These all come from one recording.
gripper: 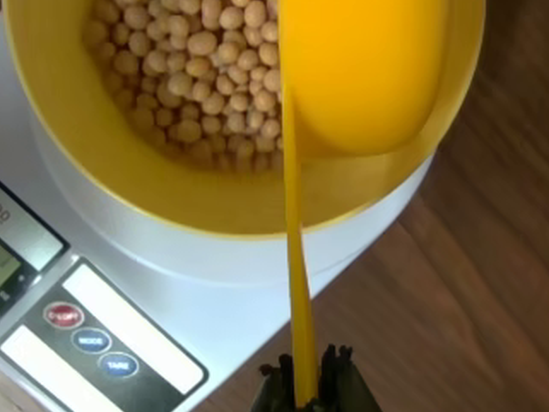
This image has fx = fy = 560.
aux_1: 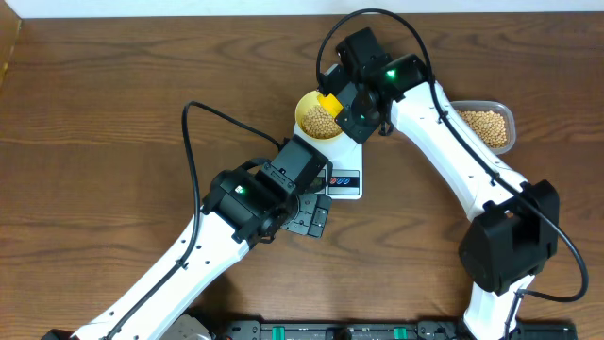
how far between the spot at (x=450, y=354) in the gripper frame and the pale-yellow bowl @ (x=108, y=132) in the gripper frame 17.6 cm.
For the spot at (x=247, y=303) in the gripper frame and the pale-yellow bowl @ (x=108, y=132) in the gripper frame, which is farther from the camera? The spot at (x=247, y=303) in the gripper frame.
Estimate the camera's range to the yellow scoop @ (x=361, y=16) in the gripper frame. 9.0 cm.
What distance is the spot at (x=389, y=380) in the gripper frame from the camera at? 24.6 cm.
